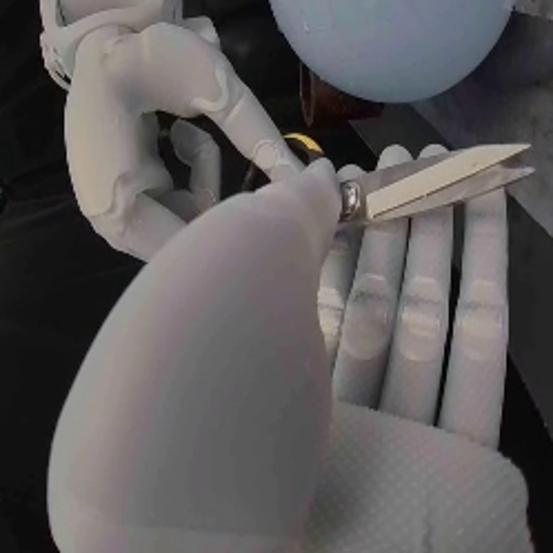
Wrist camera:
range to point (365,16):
13.2 centimetres
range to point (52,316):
74.1 centimetres
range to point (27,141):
100.2 centimetres
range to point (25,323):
72.7 centimetres
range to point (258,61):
94.9 centimetres
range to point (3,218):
109.4 centimetres
